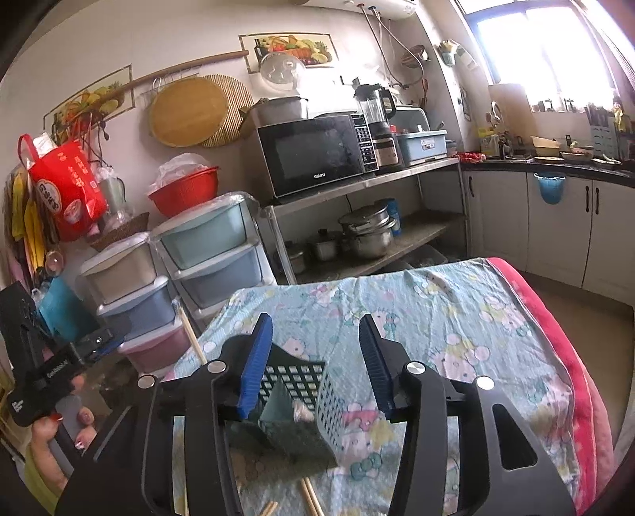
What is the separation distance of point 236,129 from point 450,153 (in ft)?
4.02

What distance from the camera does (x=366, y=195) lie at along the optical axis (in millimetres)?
1373

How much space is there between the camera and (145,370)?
2.398ft

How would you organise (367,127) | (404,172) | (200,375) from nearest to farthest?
1. (200,375)
2. (367,127)
3. (404,172)

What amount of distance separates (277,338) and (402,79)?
1810mm

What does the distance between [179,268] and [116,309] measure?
11.69 inches

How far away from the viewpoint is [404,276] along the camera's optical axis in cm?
58.0

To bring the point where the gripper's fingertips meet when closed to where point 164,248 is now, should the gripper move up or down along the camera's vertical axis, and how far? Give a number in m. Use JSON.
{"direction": "up", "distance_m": 0.079}

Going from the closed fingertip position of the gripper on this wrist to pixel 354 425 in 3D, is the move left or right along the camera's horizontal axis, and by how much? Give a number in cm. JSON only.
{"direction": "right", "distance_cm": 5.0}

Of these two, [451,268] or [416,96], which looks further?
[416,96]

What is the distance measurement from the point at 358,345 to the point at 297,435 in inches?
9.20

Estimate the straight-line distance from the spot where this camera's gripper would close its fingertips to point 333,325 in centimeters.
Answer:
36.9

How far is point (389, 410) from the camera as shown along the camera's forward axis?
64 mm

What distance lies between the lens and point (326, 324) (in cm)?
49.5

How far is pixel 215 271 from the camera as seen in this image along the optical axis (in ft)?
2.48

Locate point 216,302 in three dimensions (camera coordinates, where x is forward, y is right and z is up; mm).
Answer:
(810, -351, -147)

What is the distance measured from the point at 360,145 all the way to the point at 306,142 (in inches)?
9.58

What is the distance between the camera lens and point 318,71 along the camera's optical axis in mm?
1081

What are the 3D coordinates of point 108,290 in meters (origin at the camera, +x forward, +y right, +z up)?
(0.628, -0.733, -0.106)

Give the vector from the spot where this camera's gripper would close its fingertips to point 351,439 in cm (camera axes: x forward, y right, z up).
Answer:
(11.4, 4.4, -18.7)

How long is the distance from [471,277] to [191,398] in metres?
0.58

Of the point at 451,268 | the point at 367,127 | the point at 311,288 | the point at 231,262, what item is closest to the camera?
the point at 451,268

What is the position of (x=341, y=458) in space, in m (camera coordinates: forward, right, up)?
(0.220, 0.031, -0.237)

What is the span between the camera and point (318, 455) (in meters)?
0.21

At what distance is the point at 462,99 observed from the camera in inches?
49.57

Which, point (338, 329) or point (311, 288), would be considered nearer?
point (338, 329)

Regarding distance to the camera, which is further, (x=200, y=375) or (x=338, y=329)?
(x=338, y=329)
